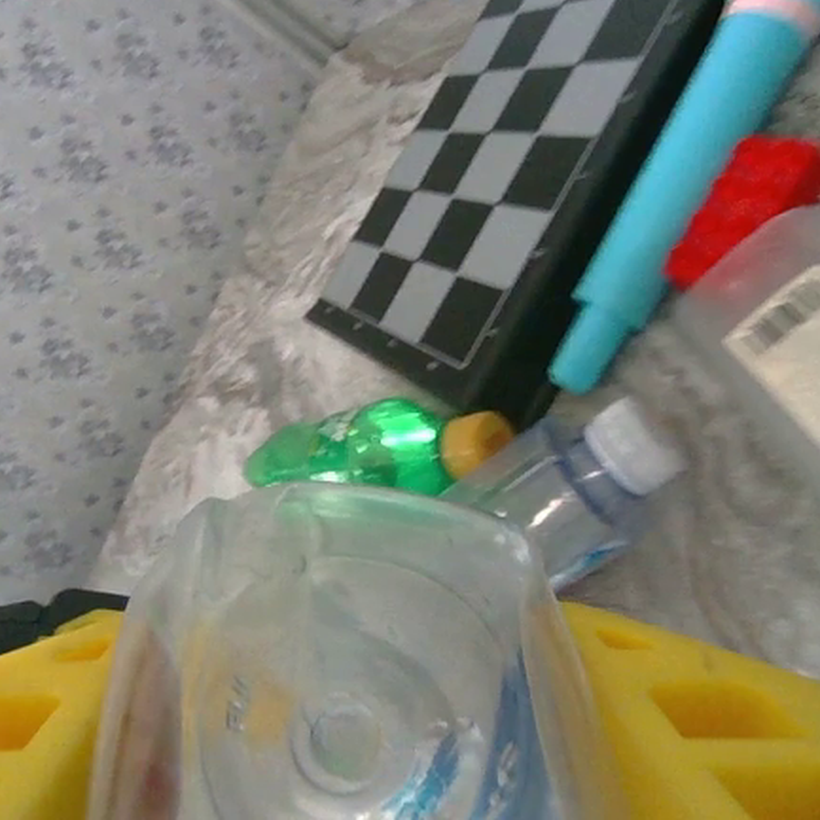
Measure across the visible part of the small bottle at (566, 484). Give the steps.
Physical span ≈ 5.2 cm
Edges: (528, 432), (618, 553)
Apparent span = sqrt((618 - 528)^2 + (553 - 432)^2) = 151 px
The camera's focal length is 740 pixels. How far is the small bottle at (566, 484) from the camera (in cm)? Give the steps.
Distance = focal length * physical span / apparent span = 740 * 5.2 / 151 = 25.5 cm
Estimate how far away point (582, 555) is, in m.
0.26
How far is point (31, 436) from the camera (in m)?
0.68
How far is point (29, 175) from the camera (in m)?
0.66
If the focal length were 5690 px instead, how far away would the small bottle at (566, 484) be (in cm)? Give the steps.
Distance = focal length * physical span / apparent span = 5690 * 5.2 / 151 = 195.9 cm
